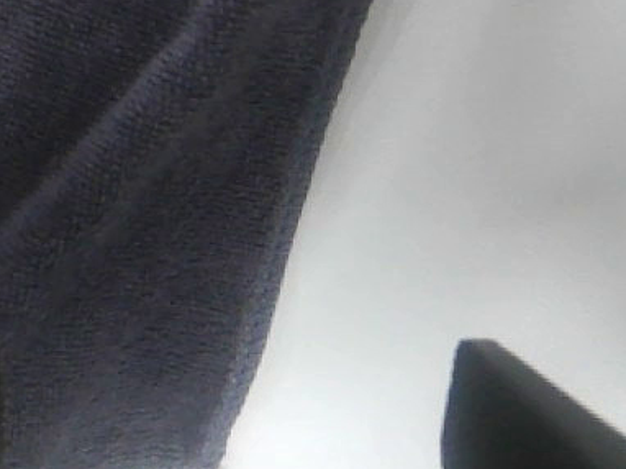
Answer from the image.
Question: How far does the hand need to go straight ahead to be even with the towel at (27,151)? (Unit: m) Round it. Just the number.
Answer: 0.06

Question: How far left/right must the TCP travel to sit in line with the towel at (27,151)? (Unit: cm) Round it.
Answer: 4 left

